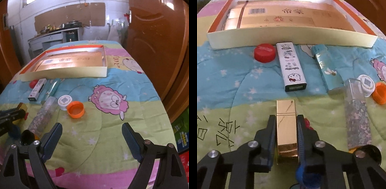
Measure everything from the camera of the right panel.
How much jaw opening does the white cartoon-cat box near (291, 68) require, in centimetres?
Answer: 2.5 centimetres, roughly.
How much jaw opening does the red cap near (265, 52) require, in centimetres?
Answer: Around 3.0 centimetres across.
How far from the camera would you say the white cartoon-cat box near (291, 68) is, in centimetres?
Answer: It's about 15.7 centimetres away.
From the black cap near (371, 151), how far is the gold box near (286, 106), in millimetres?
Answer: Looks like 95 millimetres.
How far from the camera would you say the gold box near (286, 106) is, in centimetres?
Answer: The gold box near (286, 106) sits about 12.0 centimetres away.
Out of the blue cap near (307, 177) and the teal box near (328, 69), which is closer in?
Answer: The blue cap is in front.
